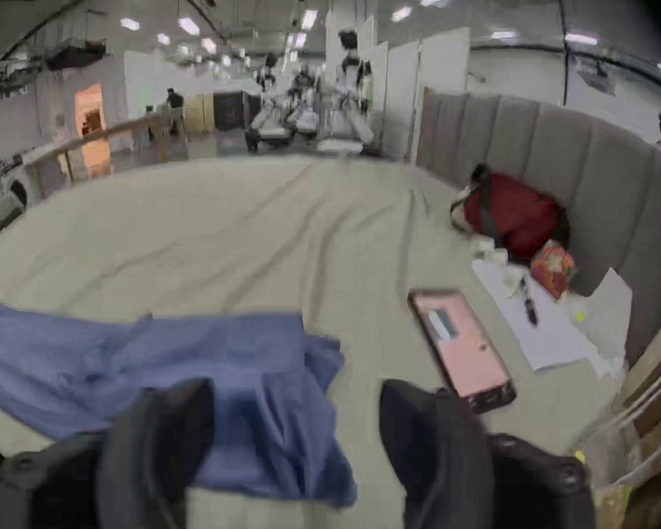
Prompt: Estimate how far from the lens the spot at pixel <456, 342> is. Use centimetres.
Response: 24 centimetres

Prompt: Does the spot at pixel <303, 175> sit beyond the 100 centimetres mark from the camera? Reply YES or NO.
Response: NO

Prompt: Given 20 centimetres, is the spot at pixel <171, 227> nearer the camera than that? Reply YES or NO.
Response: NO

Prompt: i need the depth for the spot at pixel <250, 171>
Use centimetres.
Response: 75 centimetres

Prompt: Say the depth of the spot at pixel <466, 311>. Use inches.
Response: 11 inches

